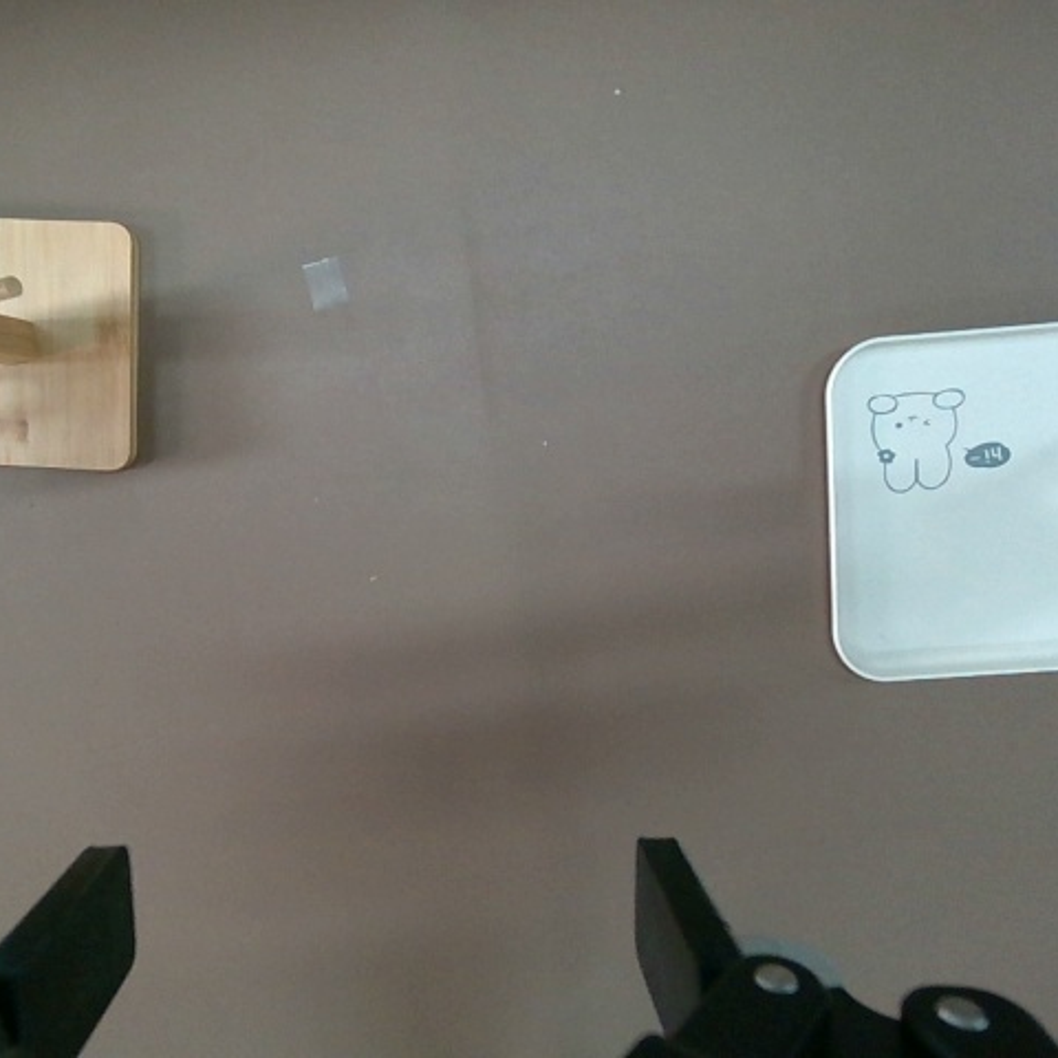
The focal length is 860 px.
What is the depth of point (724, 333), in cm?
53.9
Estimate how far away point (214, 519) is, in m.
0.57
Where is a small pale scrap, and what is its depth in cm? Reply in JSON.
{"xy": [320, 274], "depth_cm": 55.1}
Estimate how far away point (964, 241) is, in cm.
52.3
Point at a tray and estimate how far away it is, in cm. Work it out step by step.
Pixel: (981, 541)
Endpoints: (982, 331), (993, 673)
Size in pixels = sqrt((993 - 982)^2 + (673 - 331)^2) = 342 px
Physical size: about 21.9 cm
Depth = focal length * physical size / size in pixels = 860 * 21.9 / 342 = 55.1 cm
